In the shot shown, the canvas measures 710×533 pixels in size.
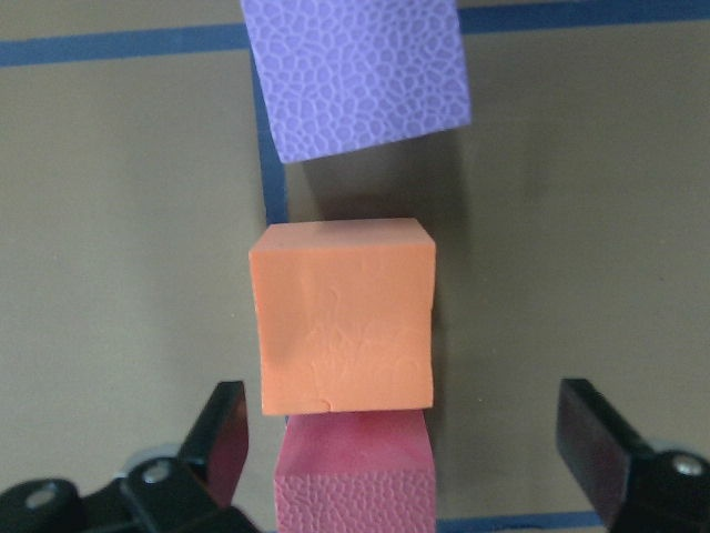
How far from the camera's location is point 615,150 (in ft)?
0.714

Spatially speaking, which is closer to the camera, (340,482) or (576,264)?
(340,482)

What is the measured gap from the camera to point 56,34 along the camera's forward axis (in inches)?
8.13

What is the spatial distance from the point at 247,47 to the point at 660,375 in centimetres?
23.6

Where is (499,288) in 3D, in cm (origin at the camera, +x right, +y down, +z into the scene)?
(6.1, 1.0, 23.3)

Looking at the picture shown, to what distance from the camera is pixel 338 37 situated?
147 mm

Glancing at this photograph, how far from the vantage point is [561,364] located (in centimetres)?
24.2

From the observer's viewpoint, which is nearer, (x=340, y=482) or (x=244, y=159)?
(x=340, y=482)

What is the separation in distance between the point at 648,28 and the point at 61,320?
280 mm

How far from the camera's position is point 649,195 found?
222 millimetres

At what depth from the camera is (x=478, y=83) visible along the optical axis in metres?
0.211

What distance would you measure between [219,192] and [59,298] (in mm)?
89

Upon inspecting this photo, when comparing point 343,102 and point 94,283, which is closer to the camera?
point 343,102

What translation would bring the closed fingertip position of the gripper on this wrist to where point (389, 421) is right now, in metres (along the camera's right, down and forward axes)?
(-0.001, 0.027, 0.058)

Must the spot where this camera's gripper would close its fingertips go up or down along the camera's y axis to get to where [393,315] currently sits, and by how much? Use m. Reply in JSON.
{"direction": "up", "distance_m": 0.021}

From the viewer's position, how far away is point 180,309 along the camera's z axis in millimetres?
236

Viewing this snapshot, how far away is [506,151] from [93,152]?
17.4cm

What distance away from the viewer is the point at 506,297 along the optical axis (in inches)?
9.20

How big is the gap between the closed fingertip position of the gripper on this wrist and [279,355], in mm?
46

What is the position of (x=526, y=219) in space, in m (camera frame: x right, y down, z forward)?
(0.070, -0.020, 0.225)

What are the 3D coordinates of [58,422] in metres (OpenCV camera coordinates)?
(-0.148, 0.076, 0.250)

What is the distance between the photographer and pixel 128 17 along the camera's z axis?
20.5 centimetres

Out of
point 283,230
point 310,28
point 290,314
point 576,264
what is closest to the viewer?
point 310,28

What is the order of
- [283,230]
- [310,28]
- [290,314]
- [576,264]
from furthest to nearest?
[576,264] > [283,230] > [290,314] > [310,28]

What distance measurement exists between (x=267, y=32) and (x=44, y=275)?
6.29 inches

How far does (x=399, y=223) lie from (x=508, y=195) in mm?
51

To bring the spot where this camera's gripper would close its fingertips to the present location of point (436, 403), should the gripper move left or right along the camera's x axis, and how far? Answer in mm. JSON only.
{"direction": "right", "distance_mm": 23}
